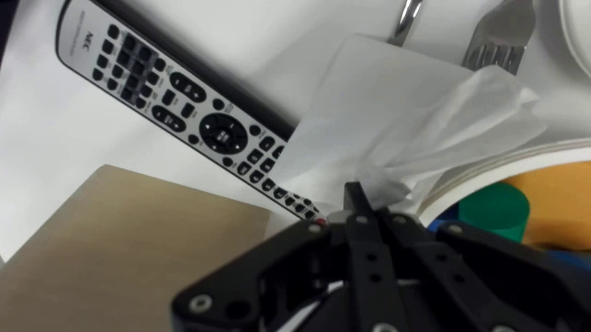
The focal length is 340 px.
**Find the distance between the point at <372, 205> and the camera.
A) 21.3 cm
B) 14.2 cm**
B) 14.2 cm

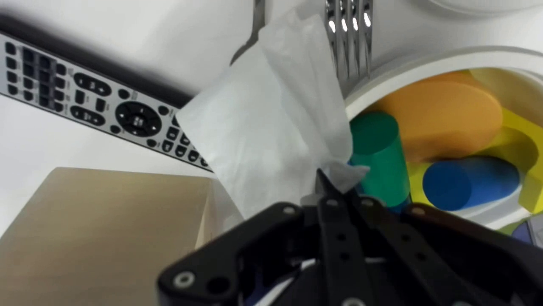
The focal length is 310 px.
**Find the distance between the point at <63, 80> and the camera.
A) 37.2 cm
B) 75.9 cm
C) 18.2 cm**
C) 18.2 cm

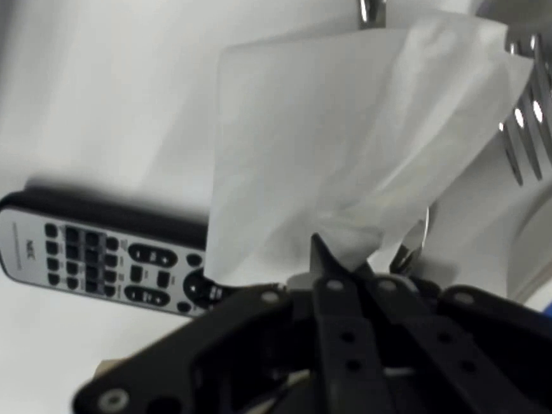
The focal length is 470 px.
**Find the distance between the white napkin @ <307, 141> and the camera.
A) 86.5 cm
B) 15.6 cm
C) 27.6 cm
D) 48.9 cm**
B) 15.6 cm

